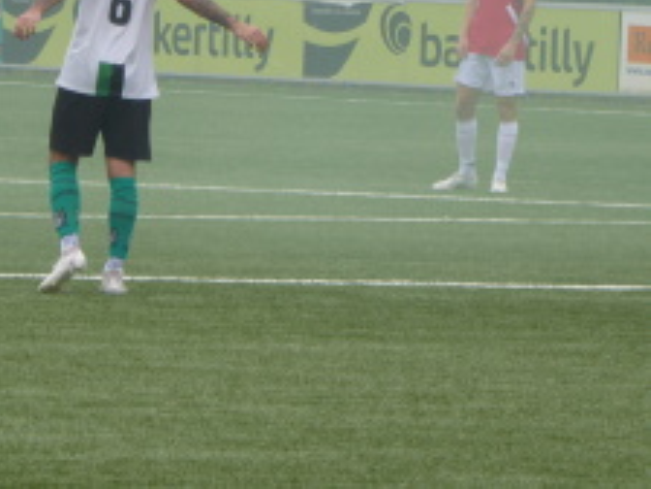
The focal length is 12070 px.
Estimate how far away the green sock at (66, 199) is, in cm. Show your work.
Endpoints: (63, 160), (65, 238)
Actual size ≈ 33.7 cm
Size in pixels = √((65 - 63)² + (238 - 160)²) = 78 px
Depth = focal length · actual size / size in pixels = 12070 · 33.7 / 78 = 5214.9 cm
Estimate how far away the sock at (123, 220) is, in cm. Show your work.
Endpoints: (124, 176), (122, 262)
Actual size ≈ 36.9 cm
Size in pixels = √((124 - 122)² + (262 - 176)²) = 86 px
Depth = focal length · actual size / size in pixels = 12070 · 36.9 / 86 = 5178.9 cm
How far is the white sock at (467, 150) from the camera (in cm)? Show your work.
Endpoints: (466, 119), (466, 175)
Actual size ≈ 33.8 cm
Size in pixels = 175 - 119 = 56 px
Depth = focal length · actual size / size in pixels = 12070 · 33.8 / 56 = 7285.1 cm
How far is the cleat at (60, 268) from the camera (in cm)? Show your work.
Endpoints: (38, 289), (83, 252)
Actual size ≈ 25.2 cm
Size in pixels = √((83 - 38)² + (289 - 252)²) = 58 px
Depth = focal length · actual size / size in pixels = 12070 · 25.2 / 58 = 5244.2 cm
